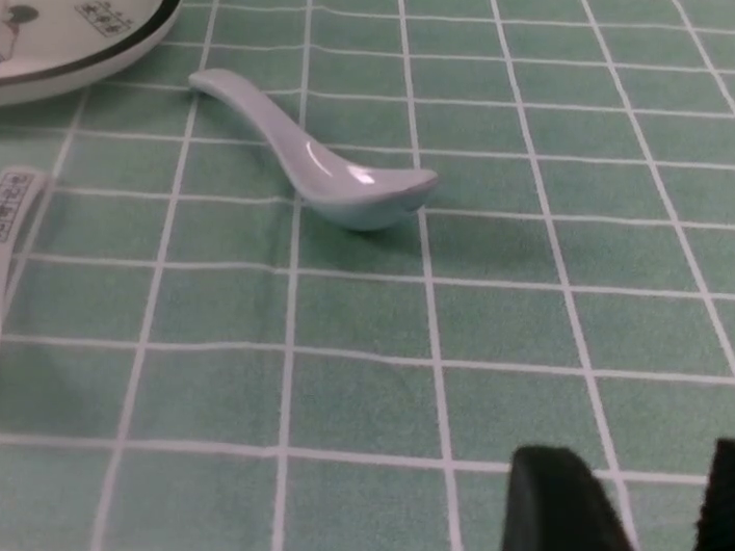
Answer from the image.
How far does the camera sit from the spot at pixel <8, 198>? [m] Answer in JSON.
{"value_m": 0.338}
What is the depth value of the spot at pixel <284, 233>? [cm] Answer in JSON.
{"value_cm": 35.0}
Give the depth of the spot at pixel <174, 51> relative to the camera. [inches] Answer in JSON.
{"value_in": 17.3}
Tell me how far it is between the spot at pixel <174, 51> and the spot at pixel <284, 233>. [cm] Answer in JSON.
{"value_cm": 14.1}
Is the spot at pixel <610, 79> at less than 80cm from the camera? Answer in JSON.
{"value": true}
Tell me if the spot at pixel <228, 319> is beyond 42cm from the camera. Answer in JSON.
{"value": false}
